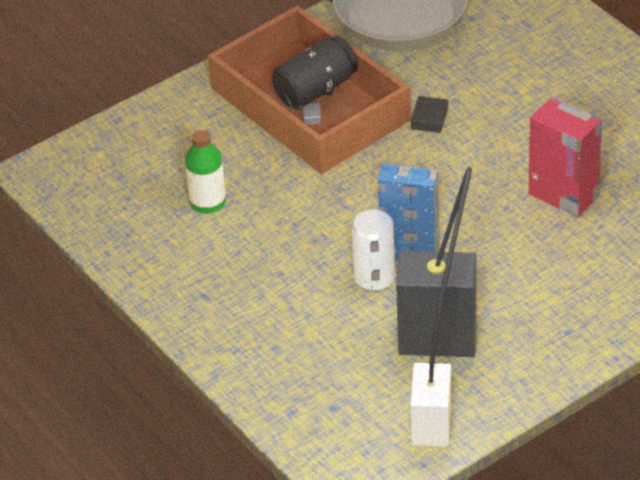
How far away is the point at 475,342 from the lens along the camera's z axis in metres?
3.884

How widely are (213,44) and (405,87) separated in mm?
1540

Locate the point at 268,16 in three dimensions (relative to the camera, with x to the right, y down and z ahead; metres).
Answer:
(-0.119, -0.515, 5.761)

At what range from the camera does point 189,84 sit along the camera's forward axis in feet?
14.322

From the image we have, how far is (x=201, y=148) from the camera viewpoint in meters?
4.049

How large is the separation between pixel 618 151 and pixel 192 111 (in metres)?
0.735

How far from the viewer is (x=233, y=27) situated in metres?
5.738

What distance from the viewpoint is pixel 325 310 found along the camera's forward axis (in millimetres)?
3955

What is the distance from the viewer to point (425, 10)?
447.6 cm

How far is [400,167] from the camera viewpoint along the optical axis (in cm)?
392.6

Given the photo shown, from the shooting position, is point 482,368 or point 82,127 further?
point 82,127

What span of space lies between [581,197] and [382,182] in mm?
358

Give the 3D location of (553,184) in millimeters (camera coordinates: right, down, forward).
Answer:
(380, -90, 4069)

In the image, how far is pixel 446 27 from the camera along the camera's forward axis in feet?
14.354

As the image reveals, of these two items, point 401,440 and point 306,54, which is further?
point 306,54

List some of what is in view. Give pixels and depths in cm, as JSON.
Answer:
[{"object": "can", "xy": [373, 249], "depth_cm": 391.4}, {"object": "jar", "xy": [314, 72], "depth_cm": 418.3}]

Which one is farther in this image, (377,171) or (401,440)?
(377,171)

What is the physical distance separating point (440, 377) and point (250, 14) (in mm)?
2205
